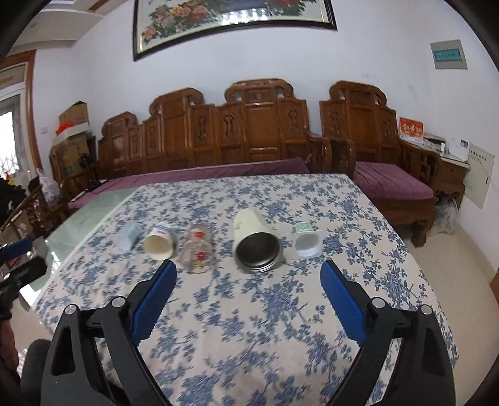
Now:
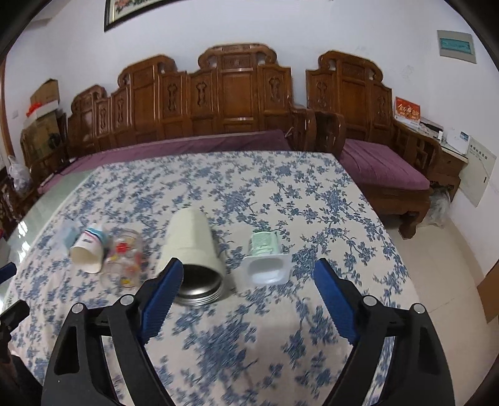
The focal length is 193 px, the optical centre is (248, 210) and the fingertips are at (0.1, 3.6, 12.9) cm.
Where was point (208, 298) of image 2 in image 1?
[267, 266]
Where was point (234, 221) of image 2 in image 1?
[278, 221]
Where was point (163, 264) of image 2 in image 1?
[238, 241]
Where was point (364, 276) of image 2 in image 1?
[375, 252]
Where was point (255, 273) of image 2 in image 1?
[299, 249]
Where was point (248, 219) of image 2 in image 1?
[287, 220]
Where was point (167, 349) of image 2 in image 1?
[237, 304]
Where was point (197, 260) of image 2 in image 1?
[267, 231]
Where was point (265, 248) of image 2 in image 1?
[306, 229]
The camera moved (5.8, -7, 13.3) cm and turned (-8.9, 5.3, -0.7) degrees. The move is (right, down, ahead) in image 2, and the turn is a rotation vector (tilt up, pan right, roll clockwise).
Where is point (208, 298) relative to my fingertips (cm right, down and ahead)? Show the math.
Match in image 1: (267, 266)
Lens distortion: too large to triangulate
Depth ≈ 24.2 cm
Right of the camera ≈ -5.5 cm
Down from the camera ≈ 12.1 cm
Offset = (right, down, depth) − fingertips = (-5.5, 12.1, 24.2) − (0.1, 3.6, 12.9) = (-5.6, 8.5, 11.3) cm
If I closed now, would that point be between the fingertips? no
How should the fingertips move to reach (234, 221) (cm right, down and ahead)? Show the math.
Match in image 1: (278, 221)
Lens distortion: small
Corrected for the turn = (278, 221) rotated by (8.9, -5.3, 0.7) degrees = (260, 191)
Parallax in y = 191 − 221 = -30 px
Pixels from centre = 191 − 210 = -19 px
Depth = (focal length × move down − pixels from centre × move ahead) ÷ parallax = (193 × (-7) − (-19) × 13.3) ÷ (-30) = (-1351 − (-252.7)) ÷ (-30) = -1098.3 ÷ (-30) = 36.6 cm
Right of the camera = (x − centre x) × depth ÷ focal length = (234 − 248) × 36.6 ÷ 193 = -2.7 cm
Down from the camera = (y − centre y) × depth ÷ focal length = (221 − 210) × 36.6 ÷ 193 = 2.1 cm
Offset = (right, down, depth) − fingertips = (-2.7, 2.1, 36.6) − (0.1, 3.6, 12.9) = (-2.8, -1.5, 23.7) cm
If I closed now, would that point be between the fingertips? no
